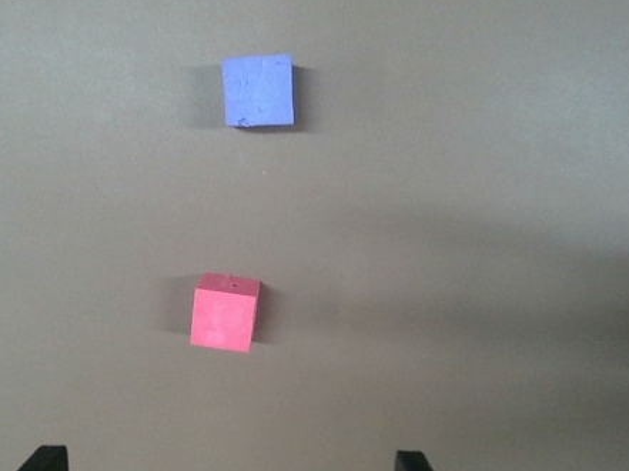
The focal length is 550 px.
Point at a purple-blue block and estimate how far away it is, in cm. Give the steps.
Location: (257, 80)
Opposite edges: (256, 55), (259, 127)
Span in pixels = sqrt((259 - 256)**2 + (127 - 55)**2) = 72 px
Physical span ~ 6.1 cm
Depth = focal length * physical span / span in pixels = 550 * 6.1 / 72 = 46.6 cm
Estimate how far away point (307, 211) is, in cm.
57.4
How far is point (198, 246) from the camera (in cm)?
58.7
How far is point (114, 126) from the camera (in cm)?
56.1
